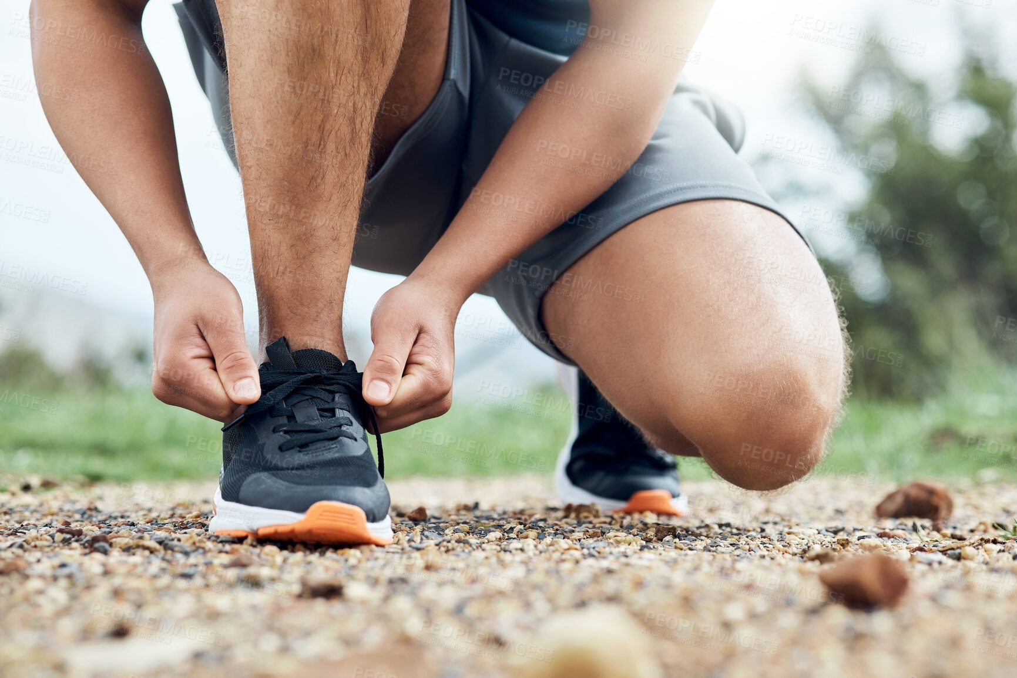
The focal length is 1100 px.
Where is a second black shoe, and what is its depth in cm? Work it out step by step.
Pixel: (302, 458)
Edge pixels: (302, 350), (304, 541)
Apparent span = √((304 − 302)² + (541 − 350)²) = 191 px
Real span ≈ 11.9 cm
Depth = focal length × real span ÷ apparent span = 1100 × 11.9 ÷ 191 = 68.5 cm
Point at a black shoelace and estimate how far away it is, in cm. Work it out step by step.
Pixel: (321, 397)
Edge pixels: (261, 395), (375, 420)
Apparent span = √((375 − 261)² + (420 − 395)²) = 117 px
Real span ≈ 7.5 cm
Depth = focal length × real span ÷ apparent span = 1100 × 7.5 ÷ 117 = 70.5 cm
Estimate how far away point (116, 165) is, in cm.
77.2
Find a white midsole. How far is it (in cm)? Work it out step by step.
Pixel: (268, 518)
Edge pixels: (215, 515), (389, 529)
Apparent span = √((389 − 215)² + (529 − 515)²) = 175 px
Real span ≈ 10.8 cm
Depth = focal length × real span ÷ apparent span = 1100 × 10.8 ÷ 175 = 67.9 cm
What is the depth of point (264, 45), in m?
0.70
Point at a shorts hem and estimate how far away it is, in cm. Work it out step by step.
Pixel: (631, 216)
Edge pixels: (524, 333), (741, 186)
Apparent span = √((741 − 524)² + (333 − 186)²) = 262 px
Real span ≈ 20.5 cm
Depth = focal length × real span ÷ apparent span = 1100 × 20.5 ÷ 262 = 86.1 cm
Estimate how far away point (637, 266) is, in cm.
84.4
